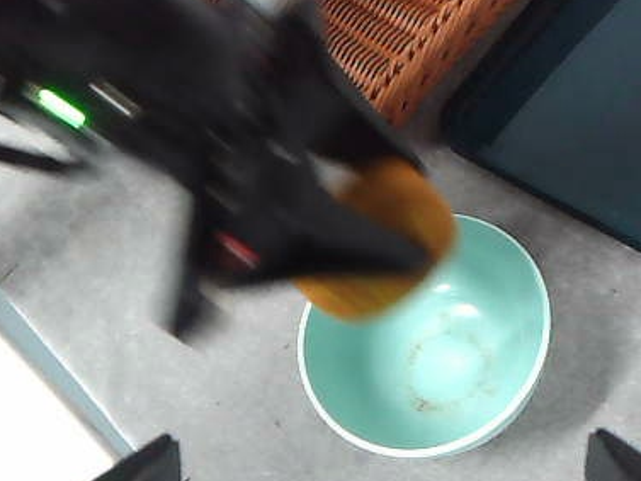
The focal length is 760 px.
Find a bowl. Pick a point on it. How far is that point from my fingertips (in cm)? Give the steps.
Where the fingertips would meet: at (388, 457), depth ≈ 12.3 cm
Bowl: at (427, 378), depth ≈ 39.7 cm
Forward = object depth - fingertip depth = 39.7 - 12.3 = 27.4 cm
Right of the fingertips ≈ 2.2 cm
Down from the fingertips ≈ 2.5 cm
Straight-line distance = √(forward² + right² + down²) = √(27.4² + 2.2² + 2.5²) = 27.6 cm
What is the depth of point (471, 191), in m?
0.438
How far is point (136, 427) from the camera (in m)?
0.442
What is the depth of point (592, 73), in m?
0.443
